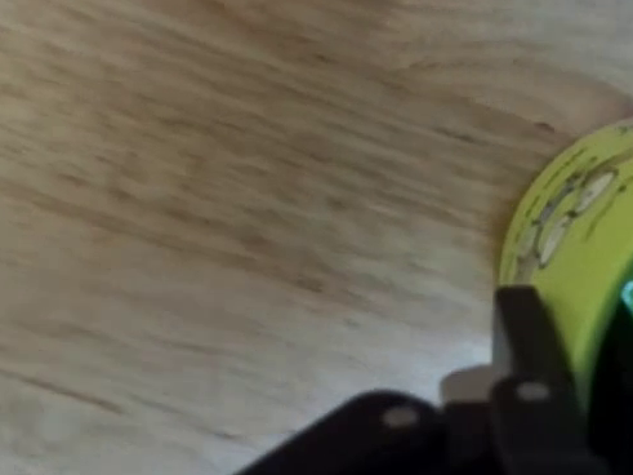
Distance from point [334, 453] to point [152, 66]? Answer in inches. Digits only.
5.5
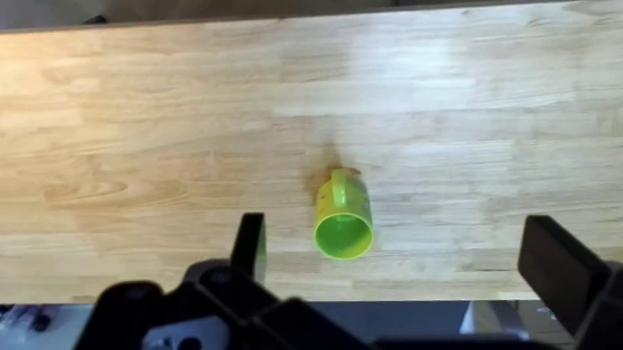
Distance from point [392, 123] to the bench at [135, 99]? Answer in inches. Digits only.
14.4
